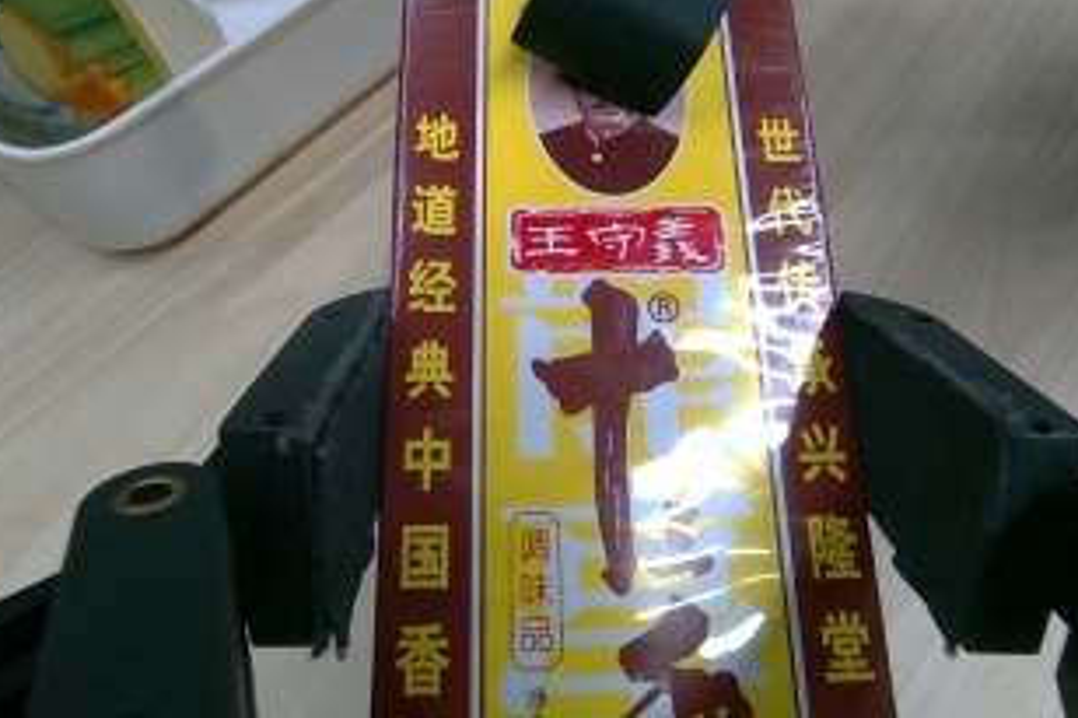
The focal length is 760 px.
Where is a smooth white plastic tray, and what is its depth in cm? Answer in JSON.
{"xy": [278, 47], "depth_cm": 20.9}
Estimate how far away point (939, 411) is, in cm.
7.3
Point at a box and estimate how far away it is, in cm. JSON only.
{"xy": [628, 562], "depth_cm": 7.6}
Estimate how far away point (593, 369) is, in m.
0.083
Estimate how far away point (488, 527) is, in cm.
7.6
